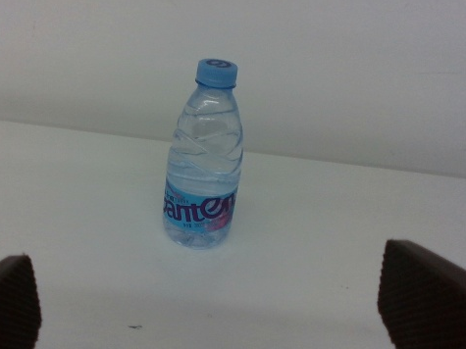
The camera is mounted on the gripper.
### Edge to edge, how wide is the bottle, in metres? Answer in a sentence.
For the bottle, the width is 0.059 m.

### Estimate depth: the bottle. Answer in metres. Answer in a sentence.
The range from the camera to the bottle is 0.346 m.

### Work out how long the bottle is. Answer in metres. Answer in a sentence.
Along its longest axis, the bottle measures 0.160 m.

